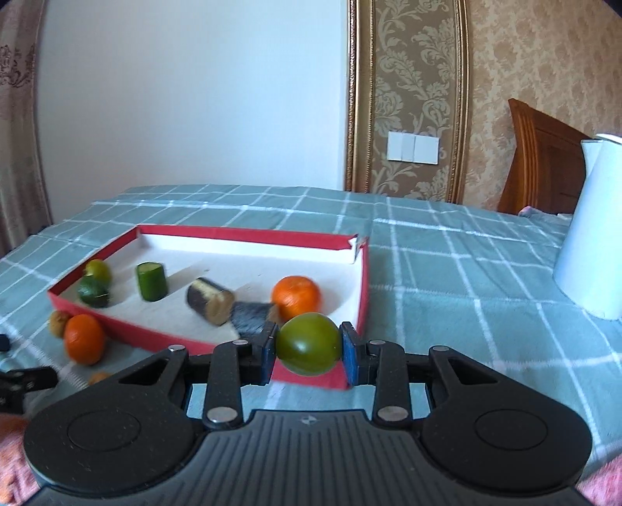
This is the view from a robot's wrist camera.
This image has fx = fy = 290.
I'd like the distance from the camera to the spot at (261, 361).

about 3.6 inches

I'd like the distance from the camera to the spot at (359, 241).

about 13.0 inches

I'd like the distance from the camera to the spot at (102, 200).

about 24.3 inches

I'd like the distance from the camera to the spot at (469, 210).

about 22.3 inches

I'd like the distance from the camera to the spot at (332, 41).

about 28.3 inches

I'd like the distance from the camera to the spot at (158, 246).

about 14.7 inches

